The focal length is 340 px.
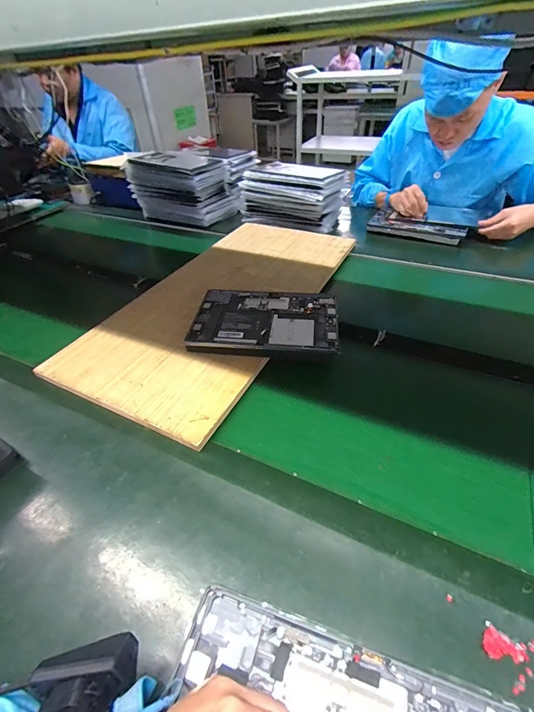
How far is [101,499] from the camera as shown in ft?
1.399

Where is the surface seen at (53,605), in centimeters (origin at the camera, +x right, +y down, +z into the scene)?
(-21.9, 25.6, 35.0)

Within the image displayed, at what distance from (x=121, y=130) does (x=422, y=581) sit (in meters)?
1.938

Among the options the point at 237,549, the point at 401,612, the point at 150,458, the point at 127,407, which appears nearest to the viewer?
the point at 401,612

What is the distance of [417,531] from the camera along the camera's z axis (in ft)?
1.215

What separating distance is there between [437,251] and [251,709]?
98.7 centimetres

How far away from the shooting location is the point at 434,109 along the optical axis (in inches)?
31.49

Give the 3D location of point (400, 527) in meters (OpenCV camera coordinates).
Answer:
(0.147, 0.188, 0.376)

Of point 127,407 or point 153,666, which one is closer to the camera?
point 153,666

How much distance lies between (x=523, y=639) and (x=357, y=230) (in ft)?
3.921

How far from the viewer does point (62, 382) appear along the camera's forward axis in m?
0.554

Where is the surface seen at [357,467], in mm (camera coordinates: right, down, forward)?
(117, 145, 442)

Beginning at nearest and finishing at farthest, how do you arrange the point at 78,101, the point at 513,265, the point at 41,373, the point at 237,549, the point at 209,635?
the point at 209,635 < the point at 237,549 < the point at 41,373 < the point at 513,265 < the point at 78,101

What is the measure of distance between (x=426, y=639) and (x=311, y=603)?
106 mm

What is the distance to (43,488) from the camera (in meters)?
0.448

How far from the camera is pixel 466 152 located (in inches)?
38.05

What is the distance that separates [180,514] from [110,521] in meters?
0.084

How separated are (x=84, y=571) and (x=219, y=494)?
16.2 centimetres

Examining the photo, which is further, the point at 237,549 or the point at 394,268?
the point at 394,268

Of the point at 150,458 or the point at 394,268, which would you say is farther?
the point at 394,268

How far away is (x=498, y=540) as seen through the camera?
0.369 metres

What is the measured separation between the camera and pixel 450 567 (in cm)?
34.5

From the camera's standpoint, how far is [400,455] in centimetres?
45.5
